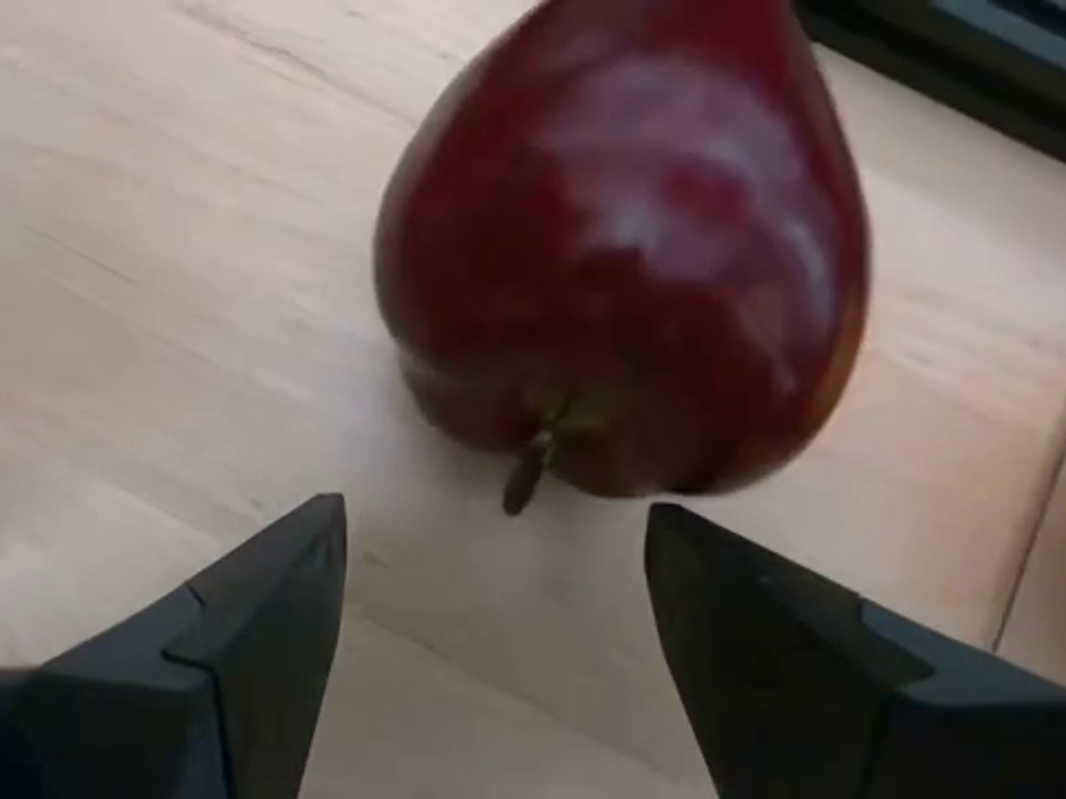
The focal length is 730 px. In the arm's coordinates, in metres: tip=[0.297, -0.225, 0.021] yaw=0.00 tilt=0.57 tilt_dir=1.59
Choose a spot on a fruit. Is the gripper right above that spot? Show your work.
Fruit: at (622, 236)
Going straight down, the gripper lands at: (497, 530)
Error right in the picture ≈ 0.010 m
Error up in the picture ≈ 0.031 m
Picture right, in the arm's axes = (cos(yaw), sin(yaw)) = (cos(0.00), sin(0.00)) = (1.000, 0.000)
Picture up, in the arm's axes = (-sin(yaw), cos(yaw)) = (0.000, 1.000)
Move = error right × picture right + error up × picture up = 0.010 × (1.000, 0.000) + 0.031 × (0.000, 1.000) = (0.010, 0.031) m
Goal = tip + move = (0.297, -0.225) + (0.010, 0.031) = (0.307, -0.194) m
Distance to move = √(0.010² + 0.031²) = 0.033 m
Lined up (within 0.02 m)? 0.033 ≥ 0.02, so no
